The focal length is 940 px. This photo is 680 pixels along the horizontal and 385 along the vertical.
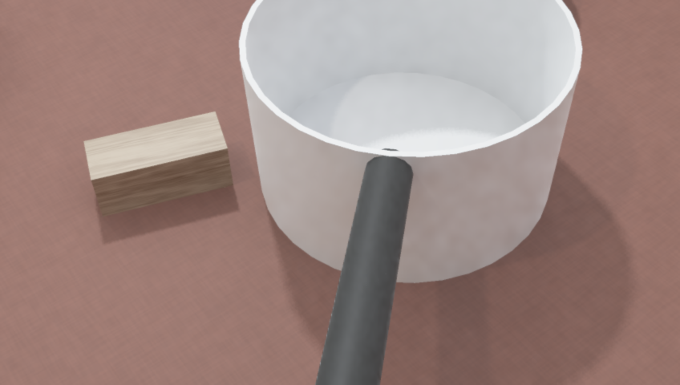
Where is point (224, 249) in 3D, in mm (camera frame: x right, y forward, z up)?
(-62, 503, -31)

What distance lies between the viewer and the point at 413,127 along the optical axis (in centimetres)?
55.8

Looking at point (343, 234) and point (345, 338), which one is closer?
point (345, 338)

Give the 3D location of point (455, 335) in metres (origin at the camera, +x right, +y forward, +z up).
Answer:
(0.057, 0.463, -0.070)

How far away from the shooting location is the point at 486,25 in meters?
0.545

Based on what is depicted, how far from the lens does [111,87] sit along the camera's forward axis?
1.950 feet

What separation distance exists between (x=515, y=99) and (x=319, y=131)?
11.8cm

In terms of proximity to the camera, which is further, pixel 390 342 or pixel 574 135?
pixel 574 135

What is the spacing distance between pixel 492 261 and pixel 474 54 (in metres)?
0.139

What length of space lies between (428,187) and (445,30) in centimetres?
16.5

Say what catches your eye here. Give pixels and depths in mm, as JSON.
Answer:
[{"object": "pot", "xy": [404, 105], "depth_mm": 571}]

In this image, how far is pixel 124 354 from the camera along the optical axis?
460 millimetres

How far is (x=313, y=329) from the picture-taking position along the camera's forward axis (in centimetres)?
46.7

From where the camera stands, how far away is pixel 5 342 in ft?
1.530

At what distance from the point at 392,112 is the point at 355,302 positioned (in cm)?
24.4

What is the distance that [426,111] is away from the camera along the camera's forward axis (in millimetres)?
566

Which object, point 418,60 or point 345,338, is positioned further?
point 418,60

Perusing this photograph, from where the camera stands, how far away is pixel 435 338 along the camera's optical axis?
46.2 cm
